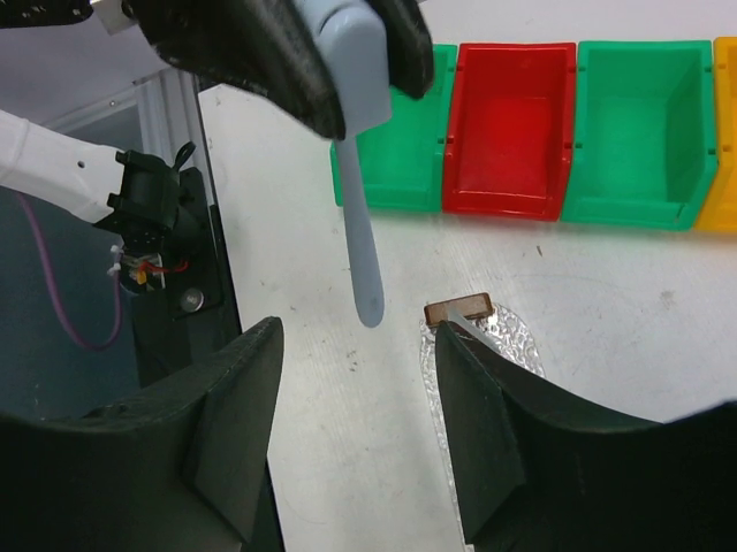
The real-world distance between the surface at (25, 354) and the surface at (579, 386) is approximately 665 millimeters.
Looking through the camera, the surface at (25, 354) is about 581 millimeters away.
The surface at (250, 251) sits 560 millimeters from the camera.
